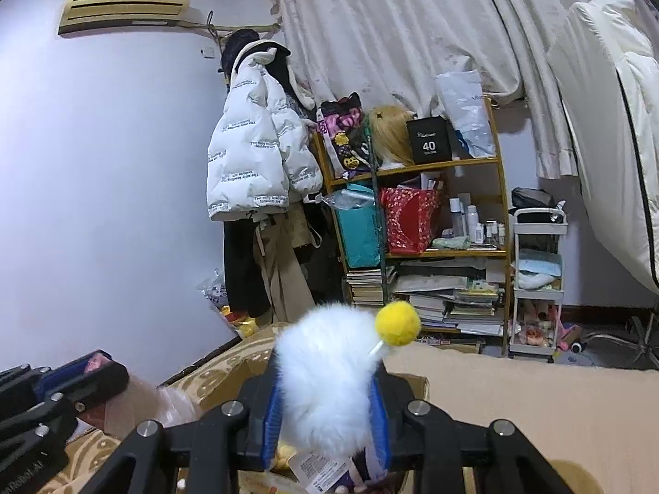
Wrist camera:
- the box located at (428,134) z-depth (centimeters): 86.6
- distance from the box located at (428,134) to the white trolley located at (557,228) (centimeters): 54.3
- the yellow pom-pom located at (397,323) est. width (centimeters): 1.5
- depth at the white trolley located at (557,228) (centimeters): 67.0
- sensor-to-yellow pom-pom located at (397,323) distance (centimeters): 9.6
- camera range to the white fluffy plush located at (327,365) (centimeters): 9.8
